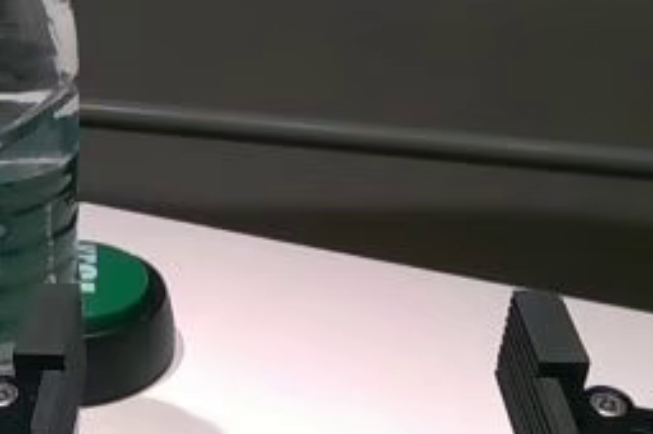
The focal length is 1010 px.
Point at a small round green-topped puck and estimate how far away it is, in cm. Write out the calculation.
Location: (123, 289)
Edges: (124, 251), (131, 394)
Apparent span = sqrt((131 - 124)^2 + (394 - 251)^2) = 143 px
Real span: about 5.9 cm
Distance from the camera = focal length * real span / apparent span = 1010 * 5.9 / 143 = 41.7 cm
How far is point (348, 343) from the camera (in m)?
0.431
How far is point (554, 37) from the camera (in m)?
0.868
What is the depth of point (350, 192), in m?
0.973
